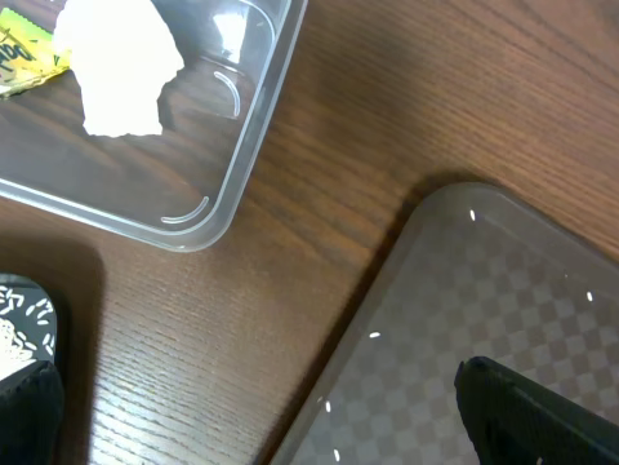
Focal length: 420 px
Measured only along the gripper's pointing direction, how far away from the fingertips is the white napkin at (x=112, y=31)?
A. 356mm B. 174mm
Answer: B
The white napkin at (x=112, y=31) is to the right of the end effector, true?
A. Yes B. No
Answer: B
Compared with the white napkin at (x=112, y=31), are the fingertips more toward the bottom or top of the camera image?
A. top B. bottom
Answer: B
